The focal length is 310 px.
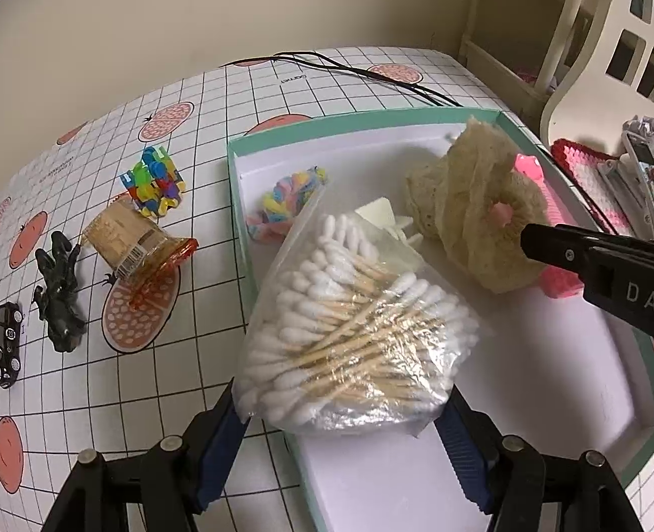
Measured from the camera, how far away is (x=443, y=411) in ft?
0.307

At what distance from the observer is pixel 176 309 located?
165 millimetres

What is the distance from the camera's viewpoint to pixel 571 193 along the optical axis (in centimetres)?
17.1

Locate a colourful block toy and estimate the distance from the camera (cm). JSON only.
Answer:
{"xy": [153, 186], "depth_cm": 18.1}

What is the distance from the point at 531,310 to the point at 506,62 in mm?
518

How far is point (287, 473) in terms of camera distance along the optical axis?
12.1cm

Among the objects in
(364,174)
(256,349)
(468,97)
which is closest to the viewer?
(256,349)

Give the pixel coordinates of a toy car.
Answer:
[5,345]

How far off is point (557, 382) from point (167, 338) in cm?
22.9

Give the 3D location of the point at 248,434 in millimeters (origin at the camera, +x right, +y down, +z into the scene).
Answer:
(-40, 81, 131)

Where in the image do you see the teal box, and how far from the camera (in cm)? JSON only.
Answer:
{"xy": [236, 209], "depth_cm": 15.8}

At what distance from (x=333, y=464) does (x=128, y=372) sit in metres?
0.127

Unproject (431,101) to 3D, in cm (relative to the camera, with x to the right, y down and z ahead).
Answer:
(10.0, -16.6, 26.3)

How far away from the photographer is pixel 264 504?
113 mm

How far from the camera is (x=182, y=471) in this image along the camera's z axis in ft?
0.202

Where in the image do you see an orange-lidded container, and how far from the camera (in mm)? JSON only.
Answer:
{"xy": [141, 247], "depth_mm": 157}

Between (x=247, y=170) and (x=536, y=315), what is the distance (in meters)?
0.215

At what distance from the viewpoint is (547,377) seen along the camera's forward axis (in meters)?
0.136

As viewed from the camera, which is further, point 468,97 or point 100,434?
point 468,97

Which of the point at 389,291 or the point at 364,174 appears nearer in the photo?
the point at 389,291

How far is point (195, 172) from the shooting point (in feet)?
0.733
